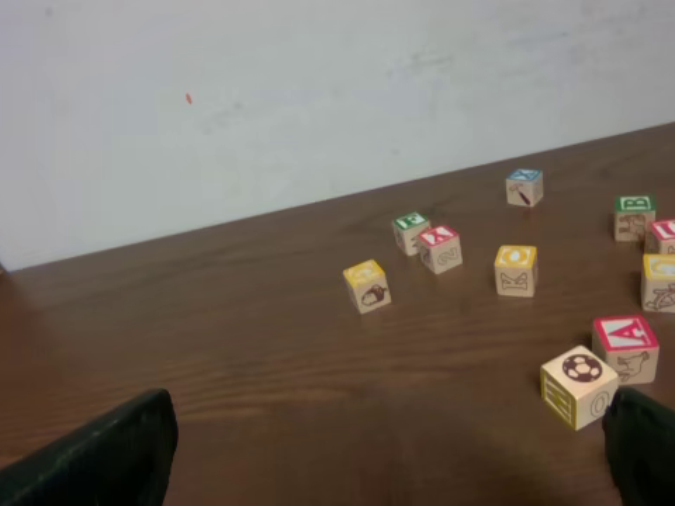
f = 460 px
Is the pale wooden cube @ (x=668, y=269) left or right of the robot hand?
right
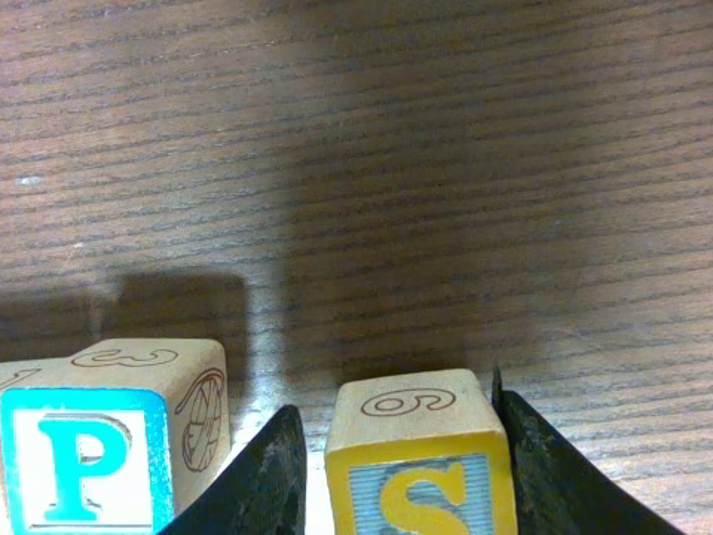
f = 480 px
Is the pale wooden cube @ (x=98, y=430) left or right of the robot hand?
left
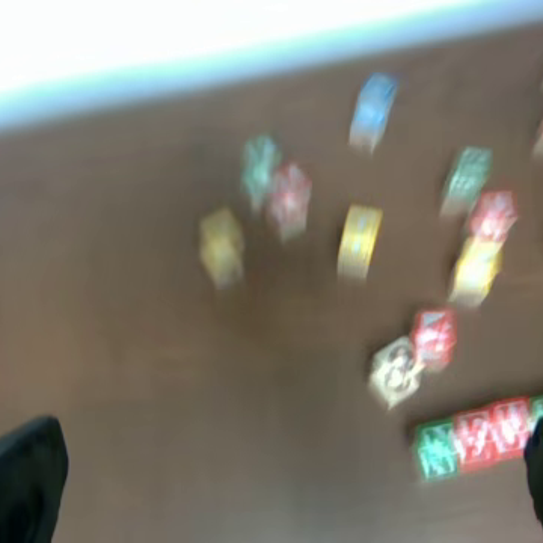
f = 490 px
Is the red-lettered cube @ (x=510, y=415) left or right of the robot hand?
right
